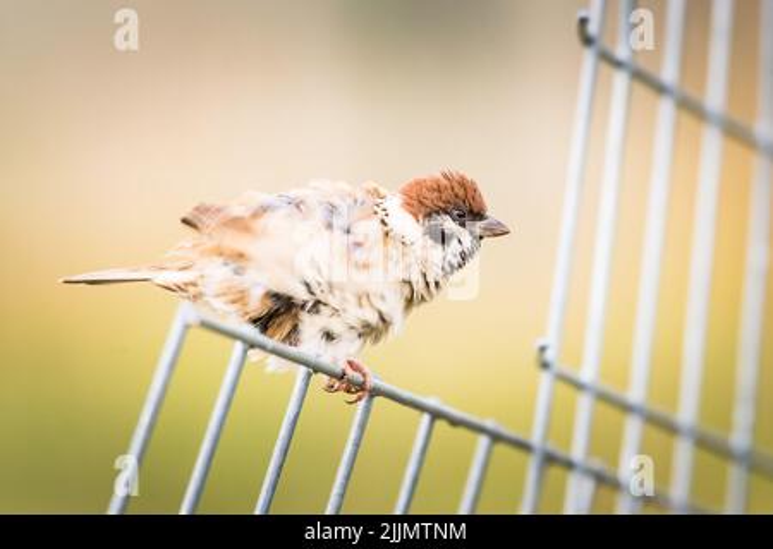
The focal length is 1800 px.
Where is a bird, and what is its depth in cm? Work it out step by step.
Pixel: (325, 263)
Edges: (60, 280), (507, 232)
Span in pixels = √((507 - 60)² + (280 - 232)²) = 450 px
True span ≈ 13.0 cm
Depth = focal length · true span / span in pixels = 1800 · 13.0 / 450 = 52.0 cm
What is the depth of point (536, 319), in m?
0.65
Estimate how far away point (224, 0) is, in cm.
54.0
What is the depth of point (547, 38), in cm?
61.6
